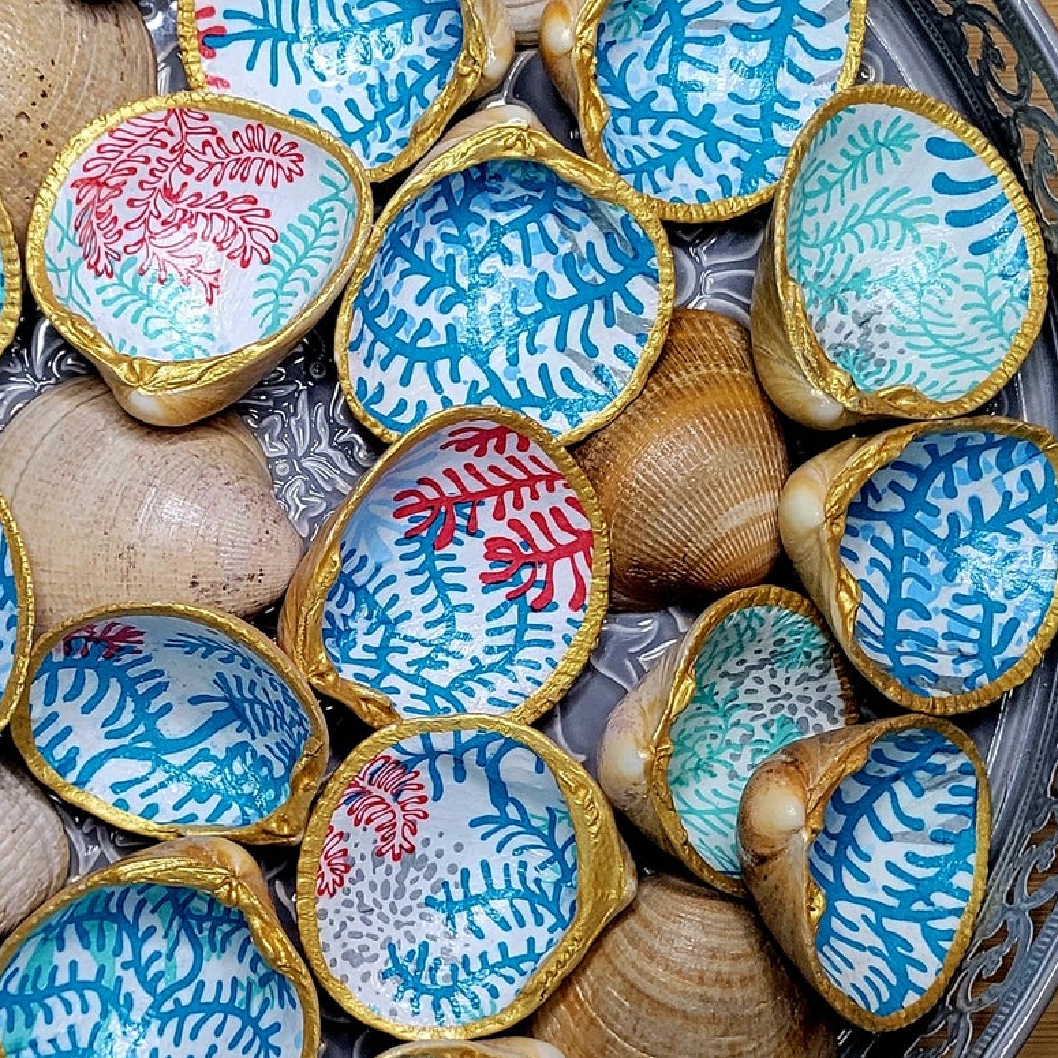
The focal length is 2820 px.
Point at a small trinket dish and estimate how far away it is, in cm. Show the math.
Pixel: (893, 268)
Opposite edges: (874, 414), (920, 98)
Size in pixels = sqrt((920 - 874)^2 + (414 - 98)^2) = 319 px
Physical size ≈ 5.0 cm
Depth = focal length * physical size / size in pixels = 2820 * 5.0 / 319 = 44.2 cm
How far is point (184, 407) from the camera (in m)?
0.430
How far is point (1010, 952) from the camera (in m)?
0.431
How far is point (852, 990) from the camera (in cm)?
43.1
